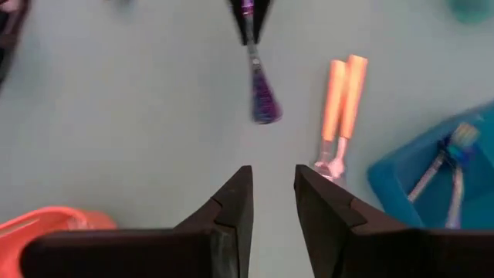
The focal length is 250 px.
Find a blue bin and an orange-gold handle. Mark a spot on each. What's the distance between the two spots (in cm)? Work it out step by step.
Blue bin: at (390, 174), depth ≈ 26.1 cm
Orange-gold handle: at (336, 82), depth ≈ 31.9 cm
Gap across the image ≈ 11.5 cm
Depth gap = 31.9 - 26.1 = 5.8 cm
Total distance = sqrt(gap across the image^2 + depth gap^2) = sqrt(11.5^2 + 5.8^2) = 12.9 cm
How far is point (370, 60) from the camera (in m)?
0.343
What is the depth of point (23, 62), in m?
0.295
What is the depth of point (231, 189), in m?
0.080
